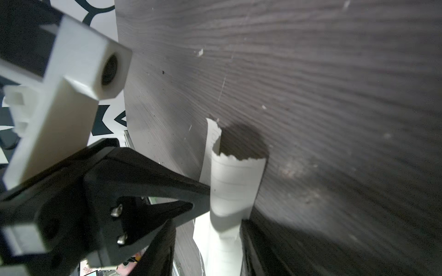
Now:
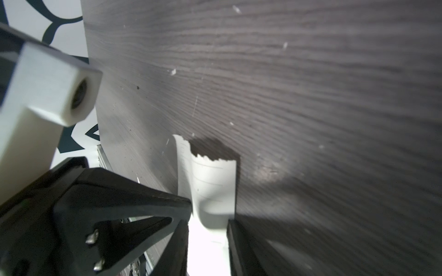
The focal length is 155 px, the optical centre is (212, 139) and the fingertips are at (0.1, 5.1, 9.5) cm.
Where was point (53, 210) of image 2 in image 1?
[83, 179]
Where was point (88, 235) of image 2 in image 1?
[112, 208]
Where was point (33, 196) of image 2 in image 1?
[69, 165]
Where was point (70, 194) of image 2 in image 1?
[99, 167]
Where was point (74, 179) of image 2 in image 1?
[105, 154]
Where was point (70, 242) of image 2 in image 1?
[96, 211]
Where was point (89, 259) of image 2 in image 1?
[114, 232]
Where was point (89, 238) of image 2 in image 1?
[113, 211]
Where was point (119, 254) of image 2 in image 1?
[141, 232]
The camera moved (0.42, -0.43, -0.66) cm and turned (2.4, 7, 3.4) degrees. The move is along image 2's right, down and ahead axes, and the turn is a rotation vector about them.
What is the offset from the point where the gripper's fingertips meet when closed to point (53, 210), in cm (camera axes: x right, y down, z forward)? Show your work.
In image 1: (83, 179)
Lens distortion: small
With the camera's turn undone = (83, 179) rotated by (-2.4, -7, -3.4) degrees = (48, 201)
Parallax in y = 201 - 210 = -9 px, too small to triangulate
Depth by eye: about 8.5 cm
Right of the camera: about -8.8 cm
Down from the camera: about 3.7 cm
Offset = (right, down, depth) - fingertips = (-8.8, 3.7, 8.5) - (0.1, 5.1, 9.5) = (-8.9, -1.4, -1.0) cm
Between the fingers? no
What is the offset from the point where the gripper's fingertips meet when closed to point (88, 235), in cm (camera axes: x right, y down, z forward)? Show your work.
In image 1: (112, 208)
Lens distortion: small
With the camera's turn undone = (112, 208) rotated by (-2.4, -7, -3.4) degrees = (85, 230)
Parallax in y = 230 - 235 = -5 px, too small to triangulate
Depth by eye: about 9.6 cm
Right of the camera: about -7.7 cm
Down from the camera: about 5.6 cm
Offset = (right, down, depth) - fingertips = (-7.7, 5.6, 9.6) - (0.1, 5.1, 9.5) = (-7.8, 0.5, 0.1) cm
Between the fingers? no
